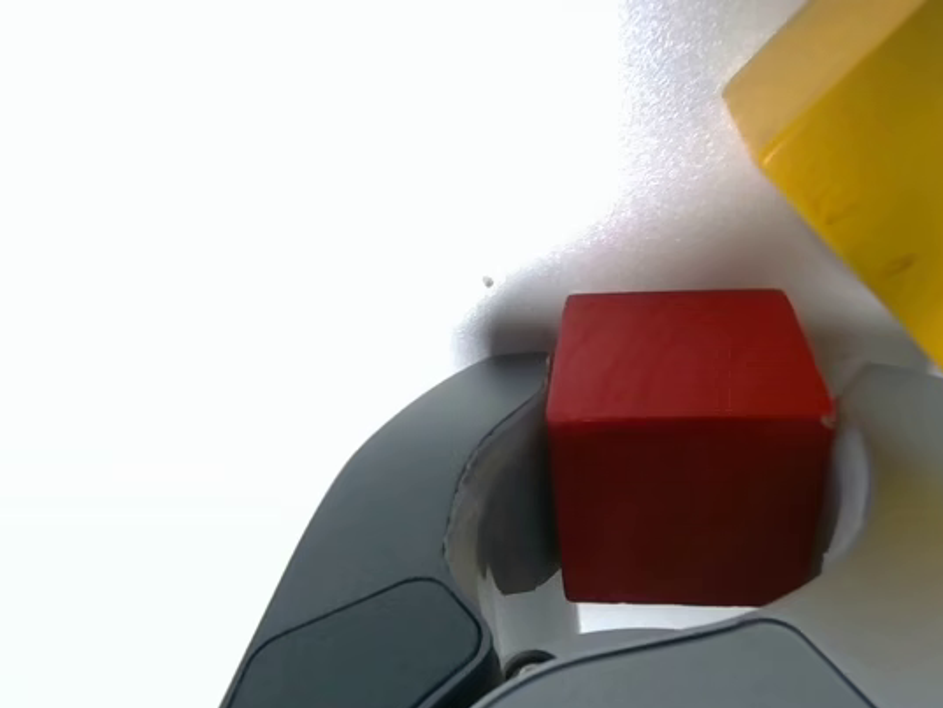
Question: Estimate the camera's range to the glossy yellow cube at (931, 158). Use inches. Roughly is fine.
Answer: ~3 inches

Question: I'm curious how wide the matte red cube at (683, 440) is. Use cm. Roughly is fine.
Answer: ~4 centimetres

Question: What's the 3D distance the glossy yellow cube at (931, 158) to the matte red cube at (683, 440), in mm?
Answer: ~45 millimetres

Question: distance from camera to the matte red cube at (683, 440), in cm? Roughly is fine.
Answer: ~10 centimetres

